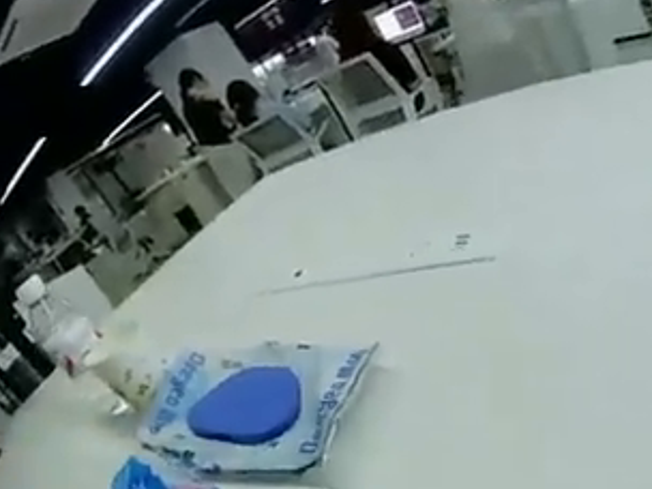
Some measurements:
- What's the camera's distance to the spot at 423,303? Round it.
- I'd say 14 inches.
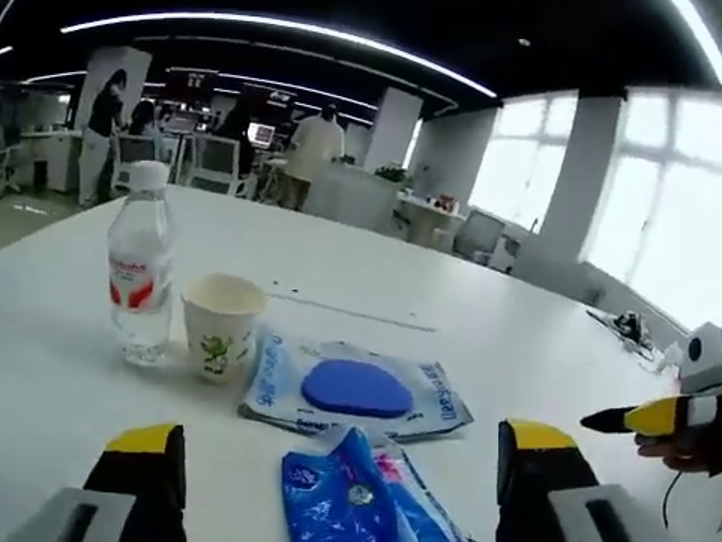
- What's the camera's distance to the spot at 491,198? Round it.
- I'd say 158 inches.
